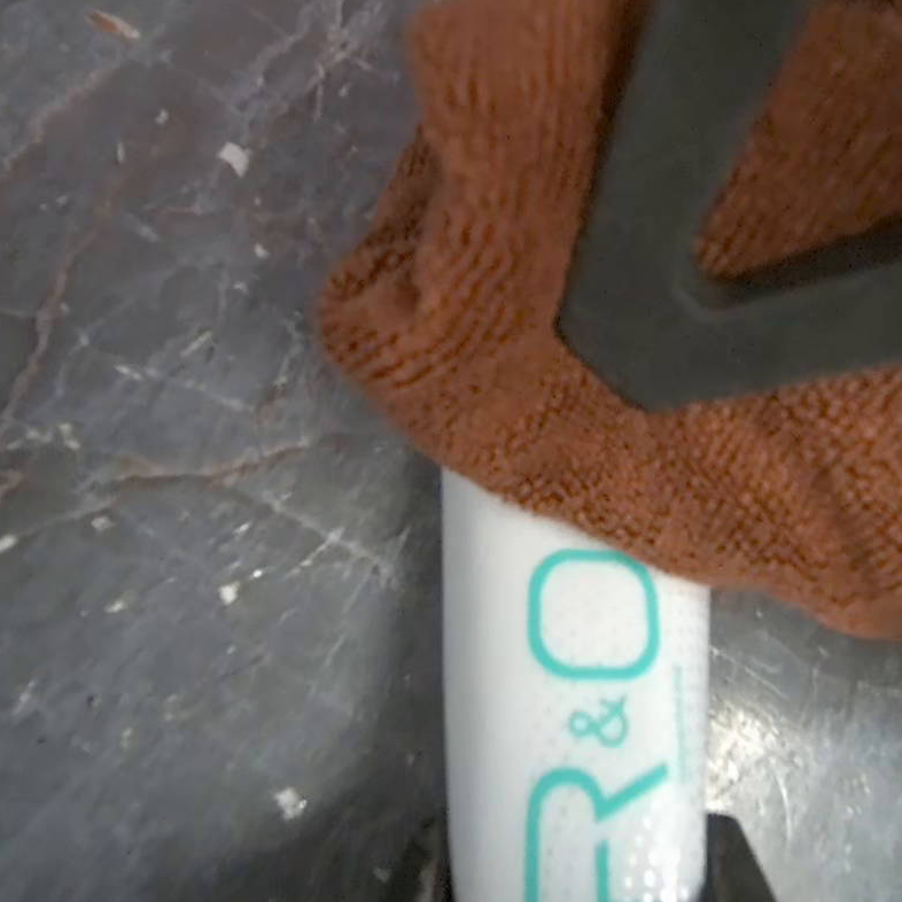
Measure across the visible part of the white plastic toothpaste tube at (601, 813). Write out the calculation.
Physical size ≈ 2.7 cm
Edge pixels: (448, 813), (704, 813)
Size in pixels = 704 − 448 = 256 px
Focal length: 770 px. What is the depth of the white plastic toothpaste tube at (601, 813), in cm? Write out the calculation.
Distance = focal length × physical size ÷ size in pixels = 770 × 2.7 ÷ 256 = 8.1 cm
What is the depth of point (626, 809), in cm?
7.7
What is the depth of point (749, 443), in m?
0.082
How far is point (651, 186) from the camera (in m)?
0.064
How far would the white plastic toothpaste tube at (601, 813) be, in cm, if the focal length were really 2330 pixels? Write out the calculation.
Distance = focal length × physical size ÷ size in pixels = 2330 × 2.7 ÷ 256 = 24.6 cm
